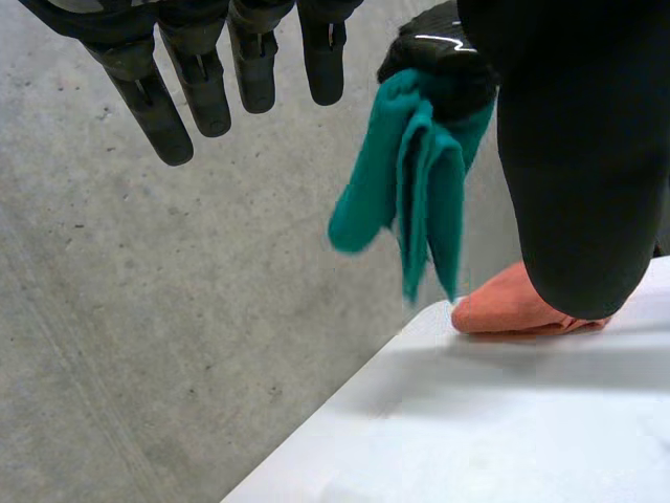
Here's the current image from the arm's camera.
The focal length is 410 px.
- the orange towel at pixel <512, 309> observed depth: 0.564 m
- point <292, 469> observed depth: 0.557 m
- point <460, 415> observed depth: 0.487 m
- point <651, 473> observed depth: 0.309 m
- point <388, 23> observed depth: 1.120 m
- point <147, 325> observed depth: 0.568 m
